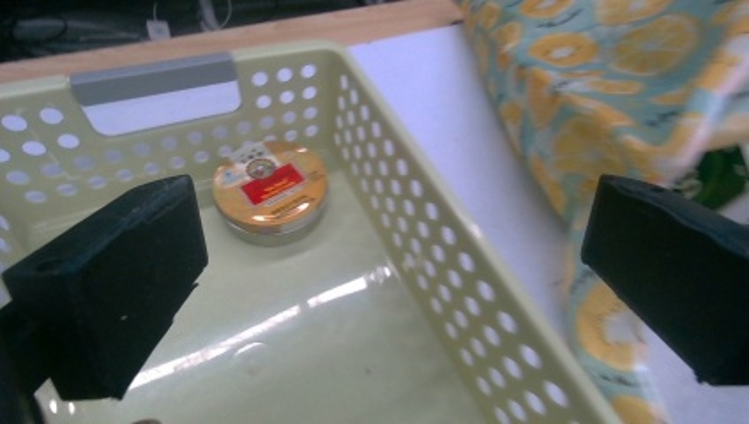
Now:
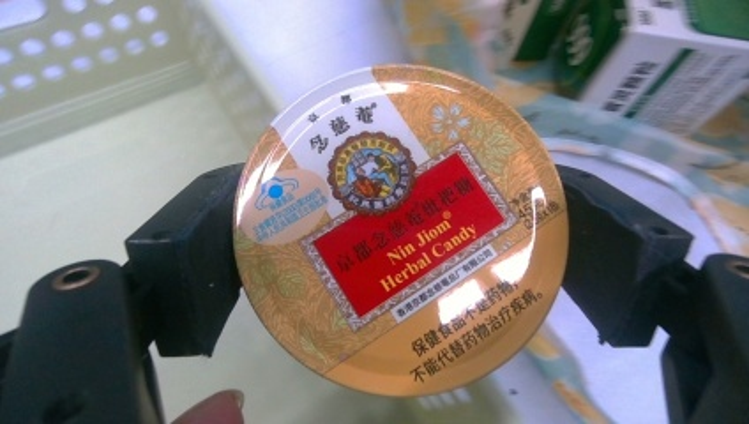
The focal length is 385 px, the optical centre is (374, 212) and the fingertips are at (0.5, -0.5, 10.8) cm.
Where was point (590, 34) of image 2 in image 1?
[698, 178]
